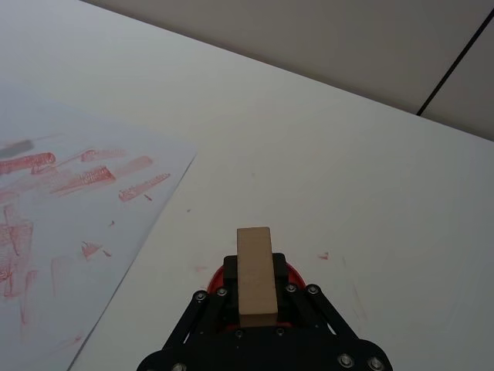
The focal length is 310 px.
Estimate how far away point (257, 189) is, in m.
0.243
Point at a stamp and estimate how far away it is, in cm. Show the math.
Position in the image: (255, 277)
Endpoints: (236, 277), (274, 275)
Size in pixels = sqrt((274 - 236)^2 + (277 - 275)^2) = 38 px
Real size ≈ 1.8 cm
Depth = focal length * real size / size in pixels = 310 * 1.8 / 38 = 14.7 cm
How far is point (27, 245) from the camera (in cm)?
19.6
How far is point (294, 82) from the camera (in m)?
0.323
